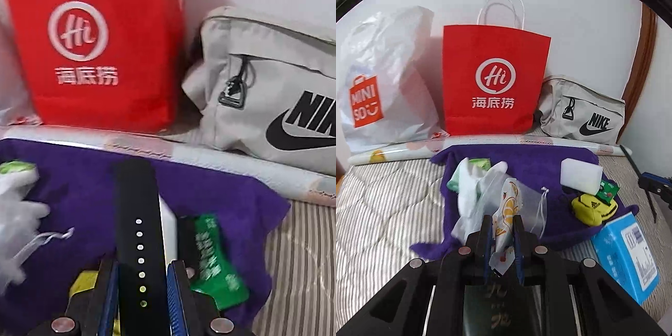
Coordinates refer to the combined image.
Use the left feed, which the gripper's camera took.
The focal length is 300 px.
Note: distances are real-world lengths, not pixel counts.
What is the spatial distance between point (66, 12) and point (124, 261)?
1.101 ft

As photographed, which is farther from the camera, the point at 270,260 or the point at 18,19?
the point at 18,19

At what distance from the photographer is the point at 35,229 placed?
0.951 ft

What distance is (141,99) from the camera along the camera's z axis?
39.1 cm

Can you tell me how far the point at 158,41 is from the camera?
0.336 meters

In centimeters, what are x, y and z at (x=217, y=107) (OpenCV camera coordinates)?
(6.0, -7.3, 34.9)

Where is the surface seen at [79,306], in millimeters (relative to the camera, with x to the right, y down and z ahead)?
(-28, 45, 86)

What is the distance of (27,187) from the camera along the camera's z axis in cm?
32.5

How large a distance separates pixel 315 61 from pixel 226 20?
4.52 inches

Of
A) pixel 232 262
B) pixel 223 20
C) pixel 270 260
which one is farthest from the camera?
pixel 223 20

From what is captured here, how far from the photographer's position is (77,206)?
317 millimetres

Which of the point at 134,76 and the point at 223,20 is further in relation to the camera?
the point at 134,76

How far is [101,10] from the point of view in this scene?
319mm

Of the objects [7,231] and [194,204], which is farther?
[194,204]

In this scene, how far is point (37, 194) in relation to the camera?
1.081 ft

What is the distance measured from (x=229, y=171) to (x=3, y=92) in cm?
36.6

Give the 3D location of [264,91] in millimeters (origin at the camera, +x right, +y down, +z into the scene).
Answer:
(110, -87, 317)

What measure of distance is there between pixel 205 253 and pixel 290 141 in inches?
6.64

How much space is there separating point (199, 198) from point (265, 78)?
0.155 metres

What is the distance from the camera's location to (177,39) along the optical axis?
14.75 inches

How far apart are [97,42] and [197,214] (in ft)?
0.801

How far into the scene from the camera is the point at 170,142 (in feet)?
1.172

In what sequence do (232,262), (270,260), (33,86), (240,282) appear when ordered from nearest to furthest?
(240,282)
(232,262)
(270,260)
(33,86)
